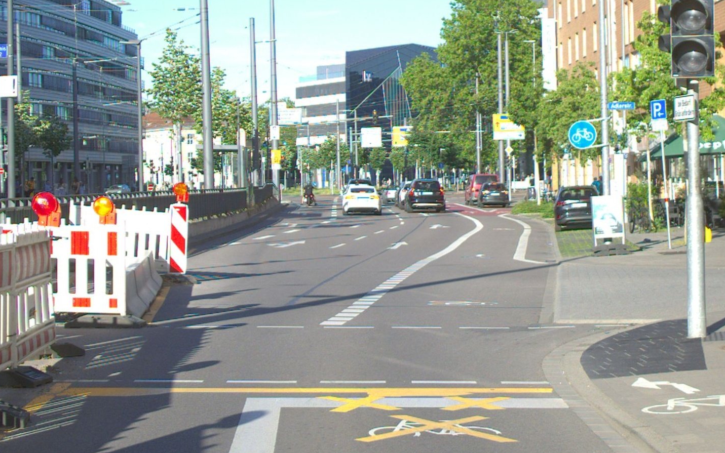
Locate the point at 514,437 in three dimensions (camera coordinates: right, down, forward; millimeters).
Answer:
(919, 1266, 10503)

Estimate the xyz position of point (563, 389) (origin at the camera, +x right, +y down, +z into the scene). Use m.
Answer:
(1.50, 1.21, 12.96)

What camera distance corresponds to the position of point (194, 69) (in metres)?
53.0

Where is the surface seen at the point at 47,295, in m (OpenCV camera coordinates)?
(-2.57, 0.56, 14.17)

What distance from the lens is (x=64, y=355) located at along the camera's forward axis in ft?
48.4

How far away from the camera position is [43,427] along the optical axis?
421 inches

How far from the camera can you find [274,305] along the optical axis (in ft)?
71.4

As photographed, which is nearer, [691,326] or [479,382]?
[479,382]

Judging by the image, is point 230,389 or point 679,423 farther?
point 230,389

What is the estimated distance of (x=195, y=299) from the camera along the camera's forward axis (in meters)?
22.7

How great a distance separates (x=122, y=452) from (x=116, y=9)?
5060cm

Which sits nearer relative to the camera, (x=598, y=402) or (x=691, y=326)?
(x=598, y=402)

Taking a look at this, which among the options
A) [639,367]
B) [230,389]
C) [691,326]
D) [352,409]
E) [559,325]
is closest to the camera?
[352,409]

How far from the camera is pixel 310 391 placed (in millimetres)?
12642

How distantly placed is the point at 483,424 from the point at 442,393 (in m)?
1.69

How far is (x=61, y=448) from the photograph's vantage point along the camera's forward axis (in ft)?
32.4

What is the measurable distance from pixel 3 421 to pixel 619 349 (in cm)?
685

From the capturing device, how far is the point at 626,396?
12318 mm

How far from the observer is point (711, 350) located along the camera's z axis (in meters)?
15.0

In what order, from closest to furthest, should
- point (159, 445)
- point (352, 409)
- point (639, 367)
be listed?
point (159, 445) → point (352, 409) → point (639, 367)

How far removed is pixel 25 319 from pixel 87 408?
140cm

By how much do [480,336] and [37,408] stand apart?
6.62 metres

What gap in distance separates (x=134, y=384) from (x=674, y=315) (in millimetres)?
8087
